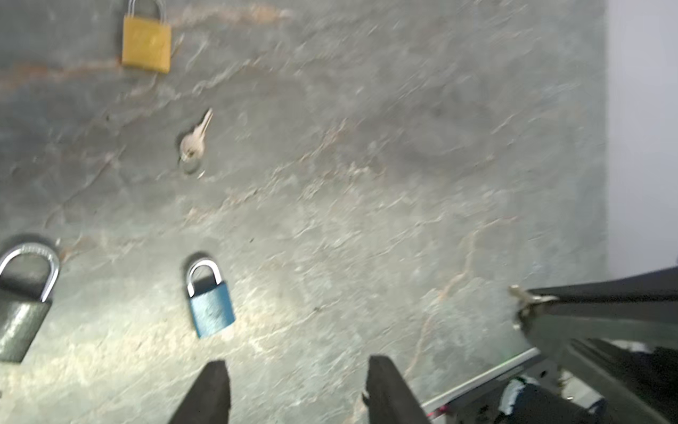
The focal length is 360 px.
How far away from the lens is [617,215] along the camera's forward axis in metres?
0.565

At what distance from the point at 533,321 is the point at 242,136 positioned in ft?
0.580

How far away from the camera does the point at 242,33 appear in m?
0.219

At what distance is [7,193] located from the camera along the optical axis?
155 mm

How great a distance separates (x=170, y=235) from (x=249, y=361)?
97 mm

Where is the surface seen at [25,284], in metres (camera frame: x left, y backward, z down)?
(0.156, -0.162, 0.034)

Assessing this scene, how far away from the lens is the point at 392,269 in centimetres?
31.6

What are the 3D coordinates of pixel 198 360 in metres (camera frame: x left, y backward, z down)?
(0.088, -0.222, 0.086)

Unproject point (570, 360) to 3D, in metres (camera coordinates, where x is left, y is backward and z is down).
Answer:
(-0.088, -0.158, 0.053)

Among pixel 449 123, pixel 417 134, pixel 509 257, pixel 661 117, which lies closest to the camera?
pixel 417 134

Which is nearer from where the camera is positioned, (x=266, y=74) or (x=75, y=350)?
(x=75, y=350)

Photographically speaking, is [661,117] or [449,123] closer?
[449,123]

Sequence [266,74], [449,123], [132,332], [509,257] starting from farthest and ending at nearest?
[509,257]
[449,123]
[266,74]
[132,332]

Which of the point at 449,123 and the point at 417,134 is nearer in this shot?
the point at 417,134

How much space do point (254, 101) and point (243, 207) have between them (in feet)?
0.217

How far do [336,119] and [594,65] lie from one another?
43.7cm

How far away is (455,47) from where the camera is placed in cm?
34.3

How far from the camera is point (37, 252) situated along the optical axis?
0.163 metres

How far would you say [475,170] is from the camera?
0.375 m

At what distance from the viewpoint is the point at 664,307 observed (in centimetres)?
14.9

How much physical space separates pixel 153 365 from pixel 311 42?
0.727 feet

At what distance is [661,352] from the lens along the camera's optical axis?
0.159 metres

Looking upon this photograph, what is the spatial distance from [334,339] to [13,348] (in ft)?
0.651
